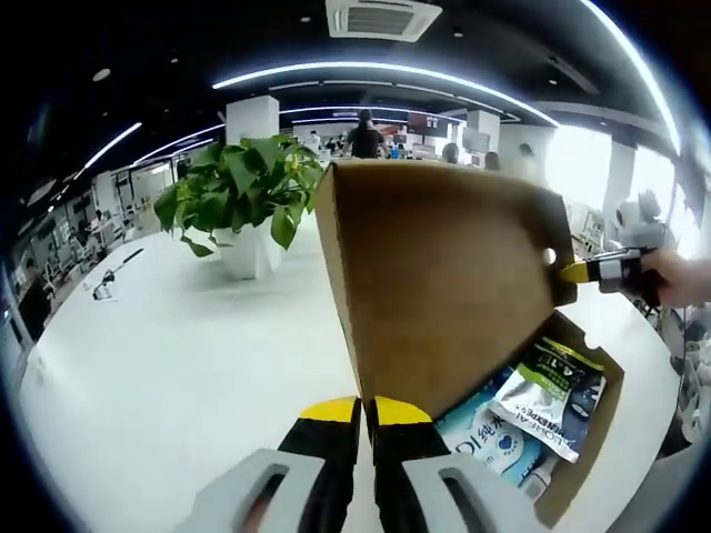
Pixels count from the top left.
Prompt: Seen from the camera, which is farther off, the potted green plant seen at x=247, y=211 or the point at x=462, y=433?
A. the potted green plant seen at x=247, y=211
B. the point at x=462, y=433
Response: A

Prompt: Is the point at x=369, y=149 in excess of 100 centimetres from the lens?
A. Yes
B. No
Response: A

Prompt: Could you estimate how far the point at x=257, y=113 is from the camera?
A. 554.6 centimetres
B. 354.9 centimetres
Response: B

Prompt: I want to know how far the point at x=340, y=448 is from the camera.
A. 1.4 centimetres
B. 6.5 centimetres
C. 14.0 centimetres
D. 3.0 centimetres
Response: B

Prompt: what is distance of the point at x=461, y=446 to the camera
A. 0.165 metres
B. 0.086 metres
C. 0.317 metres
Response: A

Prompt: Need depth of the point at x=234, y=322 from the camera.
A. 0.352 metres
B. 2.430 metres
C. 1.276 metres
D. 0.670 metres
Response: A

